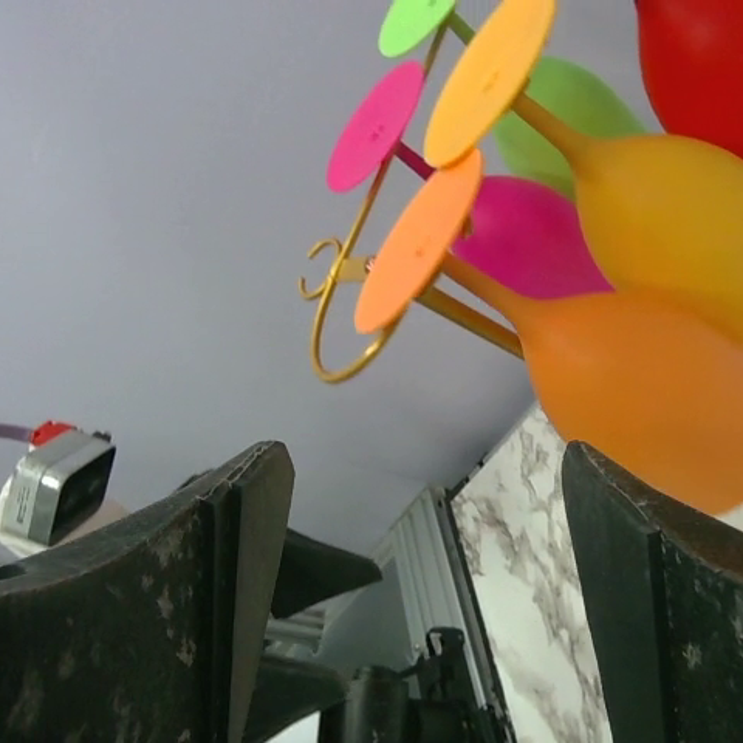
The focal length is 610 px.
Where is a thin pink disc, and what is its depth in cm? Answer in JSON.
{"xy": [378, 123], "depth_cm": 30.5}
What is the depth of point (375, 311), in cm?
21.3
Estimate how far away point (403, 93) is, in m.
0.29
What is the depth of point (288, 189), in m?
0.53
